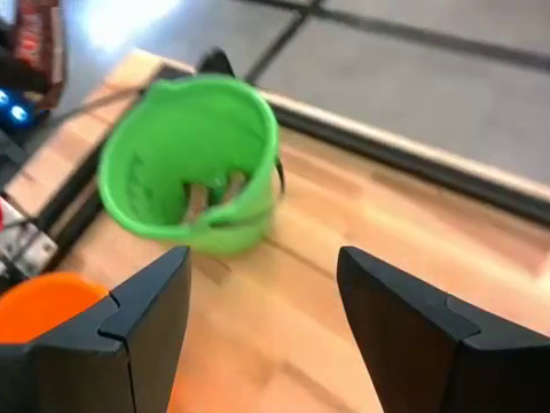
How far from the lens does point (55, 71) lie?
0.209 meters

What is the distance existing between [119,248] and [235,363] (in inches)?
8.04

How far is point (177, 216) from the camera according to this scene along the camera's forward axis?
41.4cm

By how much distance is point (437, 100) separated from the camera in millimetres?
1471

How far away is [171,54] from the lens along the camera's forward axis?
6.428ft

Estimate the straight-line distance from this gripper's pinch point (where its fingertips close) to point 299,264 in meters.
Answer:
0.289

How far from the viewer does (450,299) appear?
0.249ft

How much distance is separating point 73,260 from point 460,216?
1.474 feet

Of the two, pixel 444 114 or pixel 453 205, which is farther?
pixel 444 114

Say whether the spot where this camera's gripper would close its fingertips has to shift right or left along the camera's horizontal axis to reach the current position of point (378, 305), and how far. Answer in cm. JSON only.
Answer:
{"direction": "right", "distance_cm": 2.3}

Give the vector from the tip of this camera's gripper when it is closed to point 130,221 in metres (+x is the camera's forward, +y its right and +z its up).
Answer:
(0.187, -0.120, 0.005)

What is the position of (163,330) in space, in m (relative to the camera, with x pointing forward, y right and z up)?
(0.077, -0.024, -0.026)

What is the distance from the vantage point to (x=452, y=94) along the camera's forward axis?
147.2 centimetres

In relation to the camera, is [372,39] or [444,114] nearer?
[444,114]

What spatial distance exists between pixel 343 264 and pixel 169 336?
5.0 centimetres

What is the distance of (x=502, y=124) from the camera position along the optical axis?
1371mm

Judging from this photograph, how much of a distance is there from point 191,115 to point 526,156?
4.254 ft

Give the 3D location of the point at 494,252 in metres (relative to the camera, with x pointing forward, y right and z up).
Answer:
(0.362, 0.201, -0.043)

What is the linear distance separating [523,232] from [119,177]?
0.381 m

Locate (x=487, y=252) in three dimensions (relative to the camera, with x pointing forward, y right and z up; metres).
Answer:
(0.364, 0.196, -0.043)

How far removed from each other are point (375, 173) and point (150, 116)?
248 mm

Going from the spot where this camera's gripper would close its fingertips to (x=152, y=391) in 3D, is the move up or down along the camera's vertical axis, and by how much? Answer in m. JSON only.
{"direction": "down", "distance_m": 0.019}

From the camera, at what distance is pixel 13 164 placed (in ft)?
4.768

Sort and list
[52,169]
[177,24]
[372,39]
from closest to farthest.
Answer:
1. [52,169]
2. [372,39]
3. [177,24]

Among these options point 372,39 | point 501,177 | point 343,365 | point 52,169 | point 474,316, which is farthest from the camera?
point 372,39

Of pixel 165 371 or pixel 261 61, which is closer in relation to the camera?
pixel 165 371

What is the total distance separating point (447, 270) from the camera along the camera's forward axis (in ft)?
1.193
